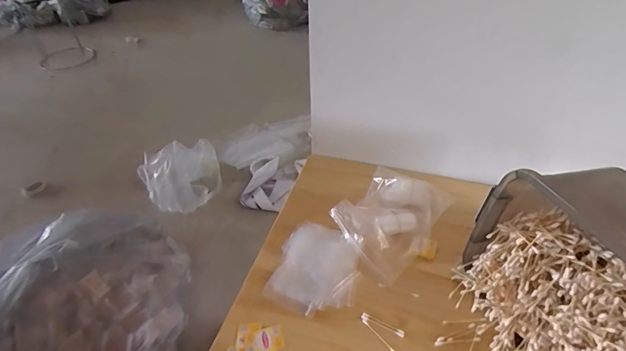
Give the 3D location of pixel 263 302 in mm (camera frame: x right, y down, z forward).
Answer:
(-88, 223, 660)

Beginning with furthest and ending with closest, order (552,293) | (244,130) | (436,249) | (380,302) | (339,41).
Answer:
(244,130) → (339,41) → (436,249) → (380,302) → (552,293)

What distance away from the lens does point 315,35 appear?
2.534 ft

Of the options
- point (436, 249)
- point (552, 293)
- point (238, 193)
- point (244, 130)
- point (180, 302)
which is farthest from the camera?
point (244, 130)

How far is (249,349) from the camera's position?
0.603 meters

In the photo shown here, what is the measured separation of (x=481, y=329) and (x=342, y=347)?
22.8 centimetres

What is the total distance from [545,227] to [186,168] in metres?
1.264

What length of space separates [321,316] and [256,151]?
1206 mm

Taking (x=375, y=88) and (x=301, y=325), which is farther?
(x=375, y=88)

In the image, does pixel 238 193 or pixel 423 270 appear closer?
pixel 423 270

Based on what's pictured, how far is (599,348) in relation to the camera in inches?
19.40

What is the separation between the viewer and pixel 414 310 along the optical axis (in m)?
0.645

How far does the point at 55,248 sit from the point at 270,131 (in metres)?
1.108

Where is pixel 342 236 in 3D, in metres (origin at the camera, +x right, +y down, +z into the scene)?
(0.059, 0.121, 0.738)

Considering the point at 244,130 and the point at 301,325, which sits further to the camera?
the point at 244,130

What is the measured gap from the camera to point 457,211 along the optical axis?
78.8 centimetres

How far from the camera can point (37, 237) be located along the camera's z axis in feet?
3.743

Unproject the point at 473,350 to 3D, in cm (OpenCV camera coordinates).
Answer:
(25.1, 27.4, 58.5)

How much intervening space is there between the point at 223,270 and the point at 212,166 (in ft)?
1.547

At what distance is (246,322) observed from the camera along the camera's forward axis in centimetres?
63.4

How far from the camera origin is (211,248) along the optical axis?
136.7cm

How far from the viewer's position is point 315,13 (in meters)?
0.743

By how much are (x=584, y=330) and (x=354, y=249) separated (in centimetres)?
36.1
